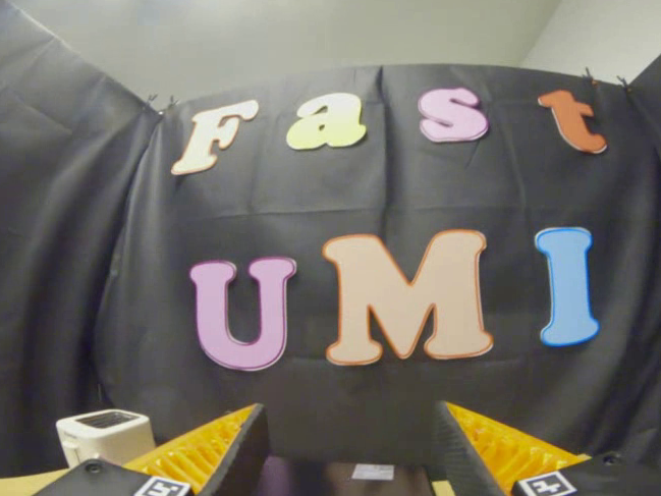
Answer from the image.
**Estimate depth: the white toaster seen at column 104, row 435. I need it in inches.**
Roughly 14.9 inches.

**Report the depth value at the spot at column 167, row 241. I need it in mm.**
Roughly 870 millimeters.

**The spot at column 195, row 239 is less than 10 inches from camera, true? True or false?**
False.

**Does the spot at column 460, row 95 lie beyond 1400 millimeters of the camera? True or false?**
False.

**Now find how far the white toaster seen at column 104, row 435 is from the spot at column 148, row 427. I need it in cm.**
Roughly 17.0 centimeters.

